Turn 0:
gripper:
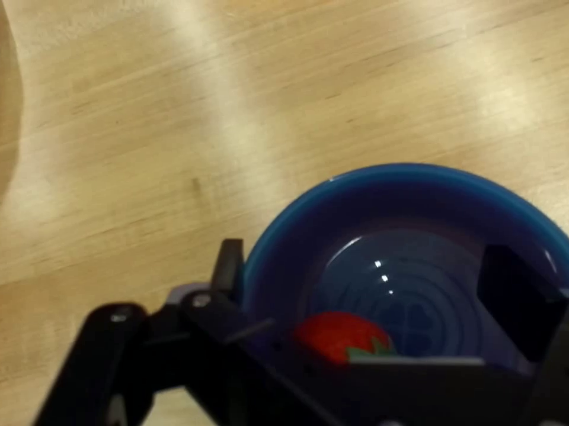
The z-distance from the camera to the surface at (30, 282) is 0.245 meters.
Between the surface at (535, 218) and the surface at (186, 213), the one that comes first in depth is the surface at (535, 218).
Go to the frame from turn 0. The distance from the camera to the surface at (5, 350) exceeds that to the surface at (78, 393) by 0.162 meters.
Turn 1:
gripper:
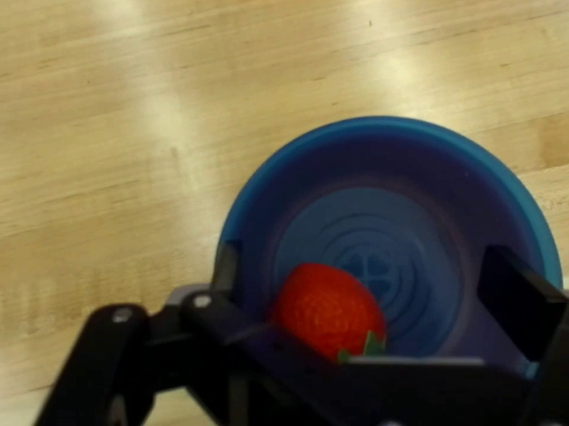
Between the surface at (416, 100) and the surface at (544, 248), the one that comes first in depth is the surface at (544, 248).
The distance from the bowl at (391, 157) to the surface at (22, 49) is 0.206 meters.
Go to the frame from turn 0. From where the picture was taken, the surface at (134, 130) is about 0.242 meters away.
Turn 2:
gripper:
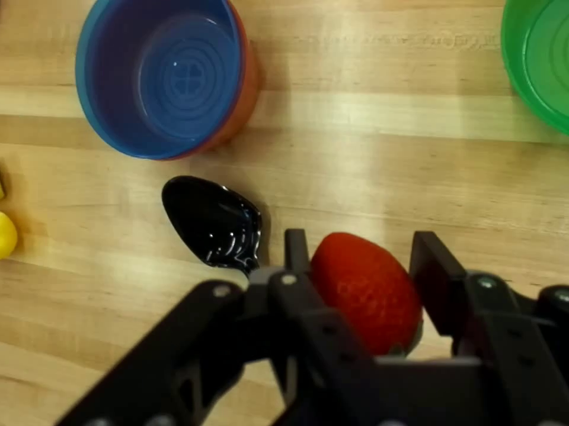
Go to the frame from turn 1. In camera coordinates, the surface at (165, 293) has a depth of 0.214 meters.
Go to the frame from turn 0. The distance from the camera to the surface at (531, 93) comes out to 0.201 meters.
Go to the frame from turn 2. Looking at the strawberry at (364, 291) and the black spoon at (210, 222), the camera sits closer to the strawberry.
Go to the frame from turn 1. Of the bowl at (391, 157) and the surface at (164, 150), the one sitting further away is the surface at (164, 150).
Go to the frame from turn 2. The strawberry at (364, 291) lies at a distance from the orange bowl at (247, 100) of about 0.181 meters.
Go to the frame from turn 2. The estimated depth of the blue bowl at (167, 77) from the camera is 0.314 meters.
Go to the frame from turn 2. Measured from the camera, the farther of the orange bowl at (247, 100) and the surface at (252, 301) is the orange bowl at (247, 100).
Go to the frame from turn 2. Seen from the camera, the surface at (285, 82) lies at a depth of 0.304 meters.
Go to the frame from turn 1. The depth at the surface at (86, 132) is 0.227 meters.
